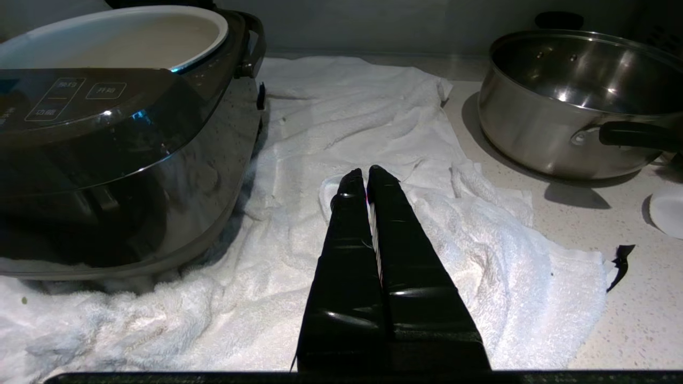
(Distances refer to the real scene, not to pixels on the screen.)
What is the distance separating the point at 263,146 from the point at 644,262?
0.461 meters

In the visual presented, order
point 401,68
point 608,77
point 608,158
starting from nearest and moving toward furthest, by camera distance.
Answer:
point 608,158
point 608,77
point 401,68

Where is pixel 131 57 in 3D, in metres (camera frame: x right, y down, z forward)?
(-0.279, -0.184, 0.451)

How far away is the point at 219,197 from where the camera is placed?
0.984 feet

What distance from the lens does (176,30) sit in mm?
437

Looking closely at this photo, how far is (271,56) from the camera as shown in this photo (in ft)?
2.162

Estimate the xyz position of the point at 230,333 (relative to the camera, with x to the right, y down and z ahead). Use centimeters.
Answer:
(-9.7, 11.7, 29.5)

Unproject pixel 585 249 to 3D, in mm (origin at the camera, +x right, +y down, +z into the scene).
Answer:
(261, 57, 368)

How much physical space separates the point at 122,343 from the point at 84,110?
190 mm

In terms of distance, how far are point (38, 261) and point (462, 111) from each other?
1.735 ft

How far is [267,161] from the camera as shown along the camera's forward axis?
0.446 m

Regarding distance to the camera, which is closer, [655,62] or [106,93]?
[106,93]

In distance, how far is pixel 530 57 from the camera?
0.510m

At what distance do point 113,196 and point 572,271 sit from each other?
403mm

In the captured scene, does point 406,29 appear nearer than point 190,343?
No

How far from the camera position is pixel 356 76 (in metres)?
0.594

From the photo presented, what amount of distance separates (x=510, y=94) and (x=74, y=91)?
42.1 centimetres

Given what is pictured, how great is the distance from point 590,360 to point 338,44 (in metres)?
0.610

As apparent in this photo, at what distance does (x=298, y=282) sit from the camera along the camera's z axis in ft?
1.069

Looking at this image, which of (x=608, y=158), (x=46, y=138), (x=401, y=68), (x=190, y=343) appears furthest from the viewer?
(x=401, y=68)

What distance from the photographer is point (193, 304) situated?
30.6 centimetres

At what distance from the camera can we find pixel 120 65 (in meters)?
0.449

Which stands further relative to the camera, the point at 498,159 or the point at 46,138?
the point at 498,159
